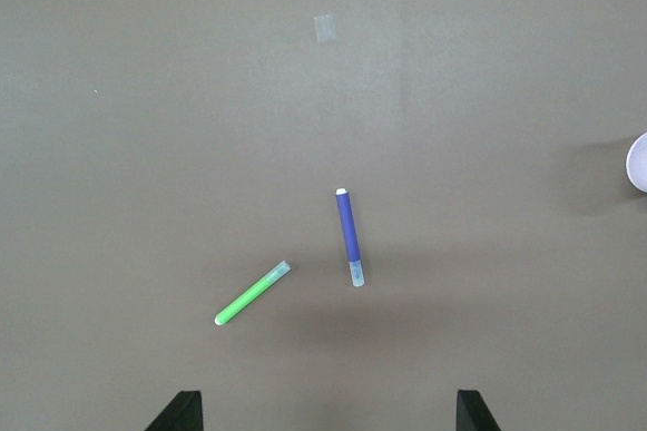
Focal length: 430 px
In the wrist camera image, pointing straight at the dark blue pen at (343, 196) requires the gripper to move up.
In the gripper's forward direction, the gap from the tips to the dark blue pen measures 15.9 inches.
